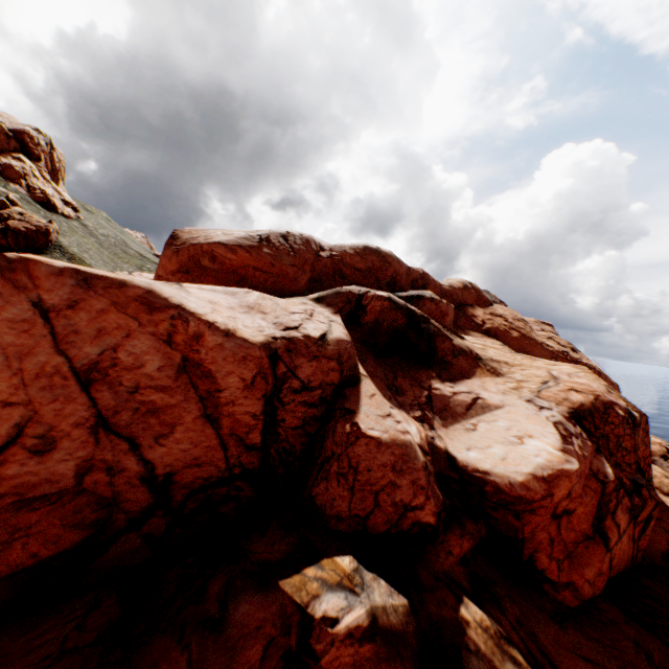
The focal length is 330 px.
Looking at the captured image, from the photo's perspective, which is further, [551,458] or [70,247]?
[70,247]

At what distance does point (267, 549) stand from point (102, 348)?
9.48m

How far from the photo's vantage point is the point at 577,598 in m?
13.3

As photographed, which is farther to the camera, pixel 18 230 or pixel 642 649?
pixel 18 230

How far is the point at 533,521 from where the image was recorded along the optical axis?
12922mm

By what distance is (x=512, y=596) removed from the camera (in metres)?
12.8

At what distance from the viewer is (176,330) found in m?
13.6

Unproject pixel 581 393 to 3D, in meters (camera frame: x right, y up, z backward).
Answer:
(13.63, -3.26, -18.44)

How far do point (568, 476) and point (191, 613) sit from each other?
14.0 metres

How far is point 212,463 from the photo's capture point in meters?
14.1

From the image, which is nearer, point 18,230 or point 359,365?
point 359,365

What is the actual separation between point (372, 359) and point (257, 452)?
7978 millimetres

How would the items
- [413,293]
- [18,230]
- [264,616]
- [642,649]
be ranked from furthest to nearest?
[18,230], [413,293], [642,649], [264,616]

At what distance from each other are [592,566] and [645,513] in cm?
488

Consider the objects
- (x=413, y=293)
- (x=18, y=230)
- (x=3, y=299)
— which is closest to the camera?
(x=3, y=299)

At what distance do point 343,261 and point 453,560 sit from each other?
19809mm

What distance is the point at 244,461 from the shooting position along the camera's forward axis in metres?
14.6

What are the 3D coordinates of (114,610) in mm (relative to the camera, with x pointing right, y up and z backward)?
(-6619, -8317, -10062)

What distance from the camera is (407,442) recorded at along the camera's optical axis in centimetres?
1338

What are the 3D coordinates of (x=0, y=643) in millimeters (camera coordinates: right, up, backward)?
(-9181, -8491, -9195)

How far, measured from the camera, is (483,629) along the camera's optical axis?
1056 cm

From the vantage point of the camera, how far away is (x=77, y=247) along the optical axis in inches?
2071

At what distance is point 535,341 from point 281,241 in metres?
25.5
